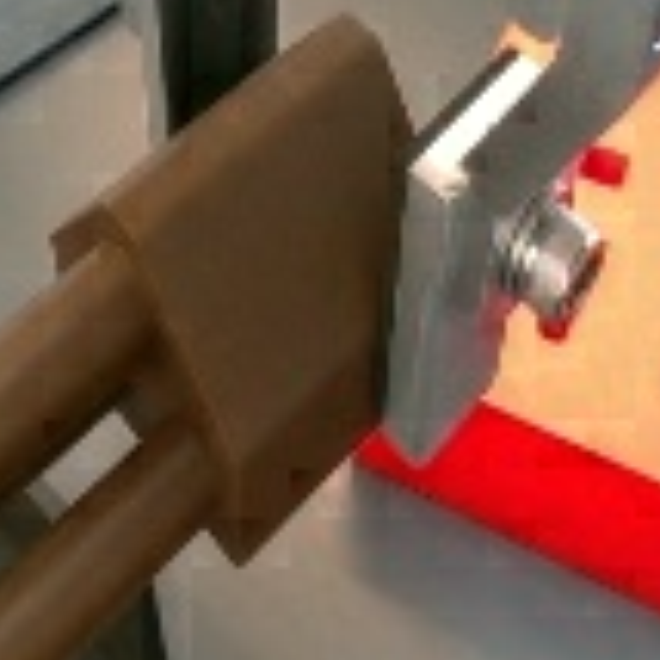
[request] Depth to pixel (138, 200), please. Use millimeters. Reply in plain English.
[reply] Depth: 111 millimetres.
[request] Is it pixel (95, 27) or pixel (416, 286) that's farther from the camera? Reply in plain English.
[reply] Pixel (95, 27), it's more distant.
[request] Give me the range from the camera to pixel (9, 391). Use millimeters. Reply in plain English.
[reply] It's 105 millimetres away.
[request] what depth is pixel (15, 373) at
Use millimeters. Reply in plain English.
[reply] Roughly 106 millimetres.
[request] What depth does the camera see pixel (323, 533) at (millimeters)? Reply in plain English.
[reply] It's about 363 millimetres away.
